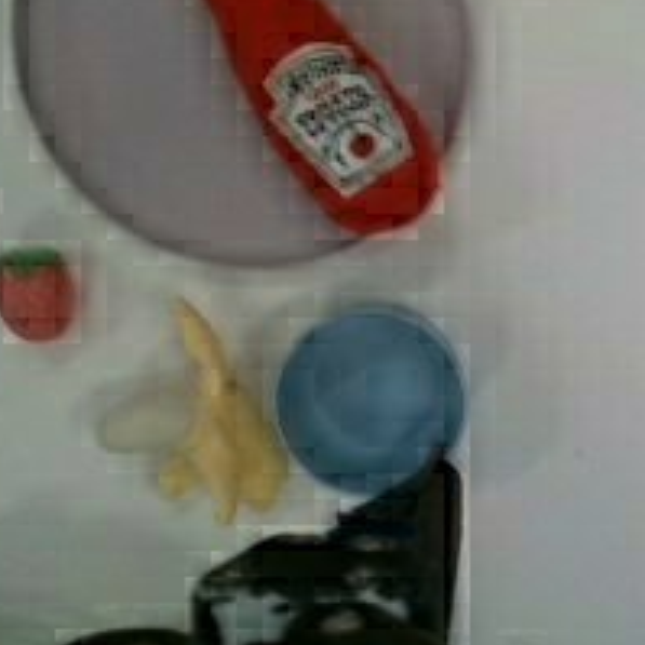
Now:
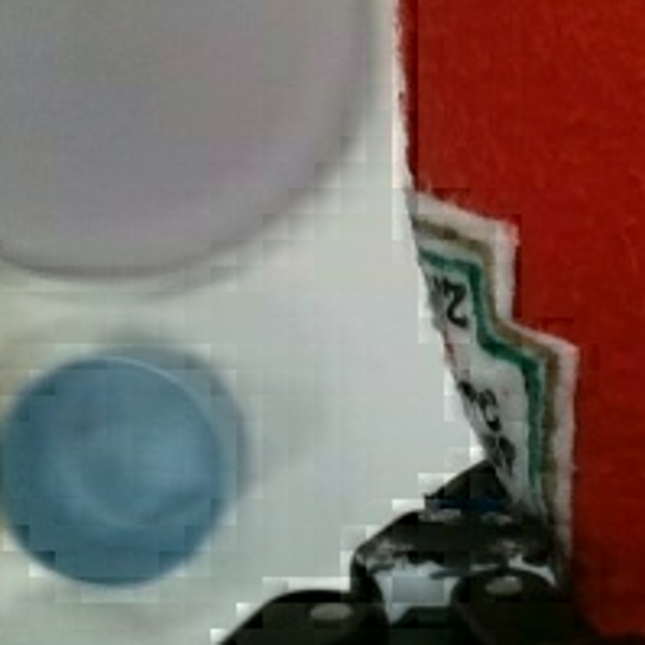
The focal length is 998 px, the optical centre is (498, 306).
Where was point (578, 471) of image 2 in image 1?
moved
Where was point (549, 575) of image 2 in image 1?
on the gripper
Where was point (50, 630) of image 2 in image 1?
out of view
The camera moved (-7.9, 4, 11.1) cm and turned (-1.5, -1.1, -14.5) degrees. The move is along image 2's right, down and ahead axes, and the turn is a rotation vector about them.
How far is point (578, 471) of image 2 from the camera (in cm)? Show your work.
In image 1: it moved, so can't triangulate
Estimated depth ≈ 11.7 cm
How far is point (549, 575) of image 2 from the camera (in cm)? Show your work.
In image 1: it moves with the camera, so can't triangulate
Estimated depth ≈ 11.5 cm
